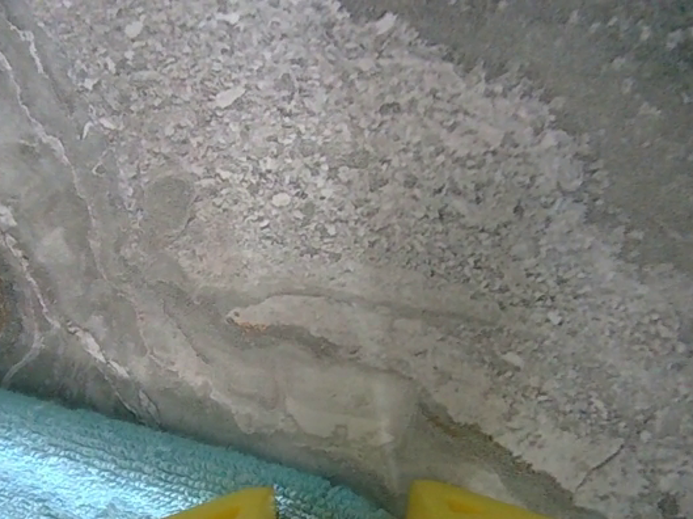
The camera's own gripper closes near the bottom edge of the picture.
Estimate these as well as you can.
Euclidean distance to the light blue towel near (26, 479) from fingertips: 69 mm
